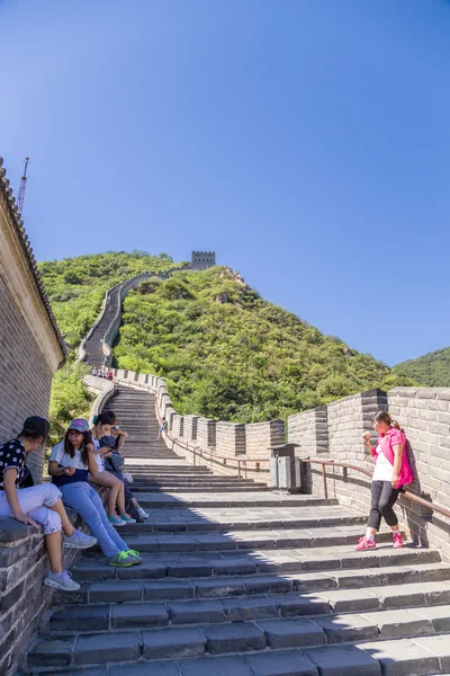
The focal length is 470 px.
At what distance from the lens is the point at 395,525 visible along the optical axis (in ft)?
18.5

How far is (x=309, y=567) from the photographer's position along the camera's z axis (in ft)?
16.2

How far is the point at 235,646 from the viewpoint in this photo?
360 cm

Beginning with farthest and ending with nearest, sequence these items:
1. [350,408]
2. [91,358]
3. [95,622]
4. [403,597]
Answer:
[91,358], [350,408], [403,597], [95,622]

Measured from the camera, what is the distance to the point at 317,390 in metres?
38.8

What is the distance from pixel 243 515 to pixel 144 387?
21.1 metres

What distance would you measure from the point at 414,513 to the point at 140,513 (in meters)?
3.46

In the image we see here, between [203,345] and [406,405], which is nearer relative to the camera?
[406,405]

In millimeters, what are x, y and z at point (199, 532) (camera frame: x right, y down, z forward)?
(-328, 2516, 6109)

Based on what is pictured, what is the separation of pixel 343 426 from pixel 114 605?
4.78 metres

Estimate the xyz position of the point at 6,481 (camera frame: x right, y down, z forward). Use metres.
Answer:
(-1.57, 1.03, 3.37)

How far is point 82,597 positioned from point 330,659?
207 cm

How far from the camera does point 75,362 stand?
3228cm

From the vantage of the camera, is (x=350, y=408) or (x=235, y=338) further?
(x=235, y=338)

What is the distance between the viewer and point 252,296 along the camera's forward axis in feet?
227

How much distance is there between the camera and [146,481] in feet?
32.7

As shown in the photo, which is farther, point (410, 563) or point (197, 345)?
point (197, 345)

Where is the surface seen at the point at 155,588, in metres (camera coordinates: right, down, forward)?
(-0.62, 2.25, 4.23)

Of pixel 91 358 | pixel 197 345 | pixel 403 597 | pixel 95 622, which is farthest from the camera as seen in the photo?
pixel 197 345

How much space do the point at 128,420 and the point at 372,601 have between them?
57.0 feet

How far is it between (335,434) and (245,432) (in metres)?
4.18

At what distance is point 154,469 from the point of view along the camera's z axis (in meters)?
12.3

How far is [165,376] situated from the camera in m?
34.9
